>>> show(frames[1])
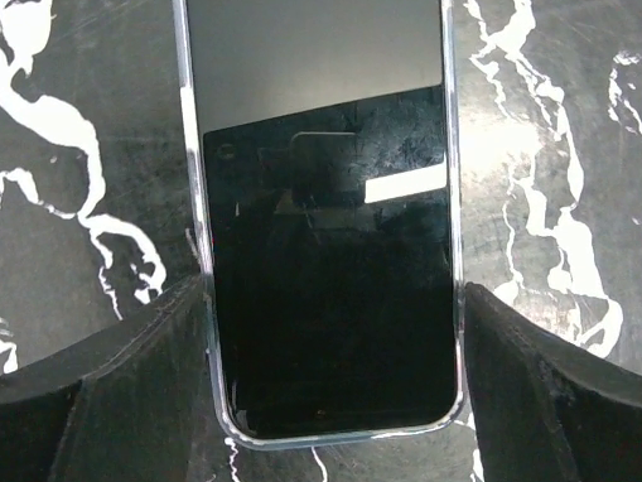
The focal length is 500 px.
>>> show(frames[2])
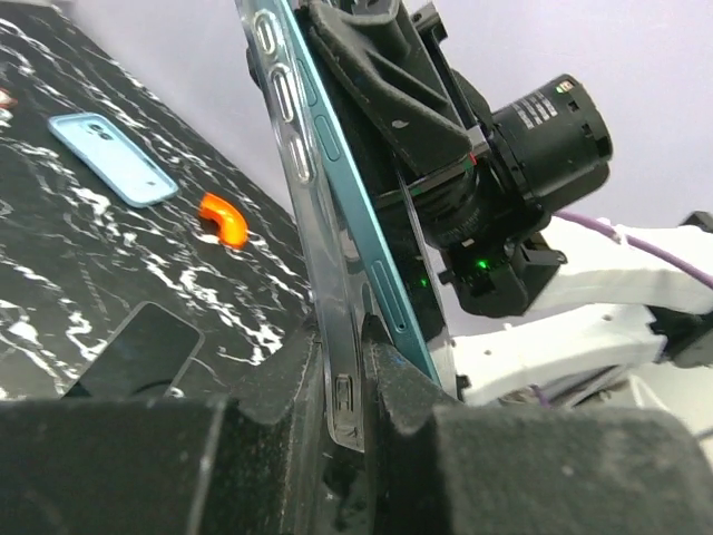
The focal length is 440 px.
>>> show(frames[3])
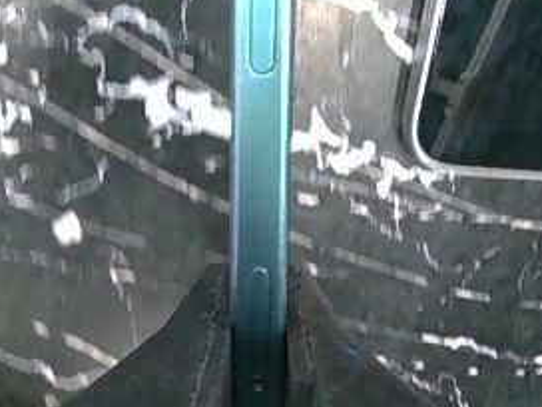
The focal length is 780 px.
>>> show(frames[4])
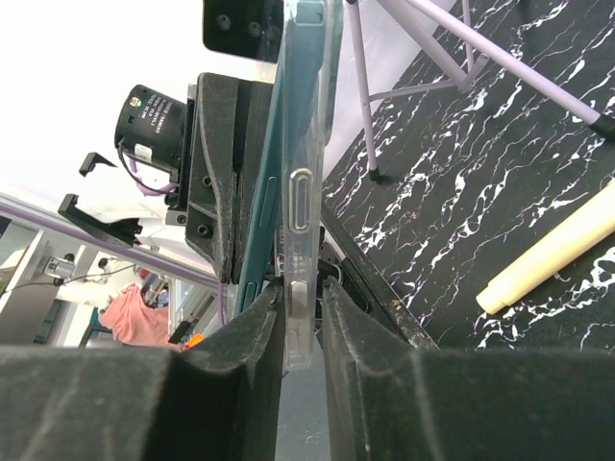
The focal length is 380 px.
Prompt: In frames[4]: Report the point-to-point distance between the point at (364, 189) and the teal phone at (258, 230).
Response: Approximately 0.582 metres.

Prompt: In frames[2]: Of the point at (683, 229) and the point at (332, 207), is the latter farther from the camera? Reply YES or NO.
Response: NO

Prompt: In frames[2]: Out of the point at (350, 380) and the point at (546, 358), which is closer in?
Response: The point at (350, 380) is nearer the lens.

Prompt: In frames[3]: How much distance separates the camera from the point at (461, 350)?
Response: 0.217 metres, roughly.

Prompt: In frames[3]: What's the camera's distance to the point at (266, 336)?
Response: About 0.108 metres from the camera.

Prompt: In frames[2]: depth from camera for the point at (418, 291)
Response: Estimated at 0.151 metres.

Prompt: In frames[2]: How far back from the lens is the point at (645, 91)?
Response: Roughly 0.524 metres.

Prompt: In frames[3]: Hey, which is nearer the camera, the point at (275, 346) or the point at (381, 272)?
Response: The point at (275, 346), by the look of it.

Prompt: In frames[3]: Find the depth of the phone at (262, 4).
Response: Estimated at 0.092 metres.

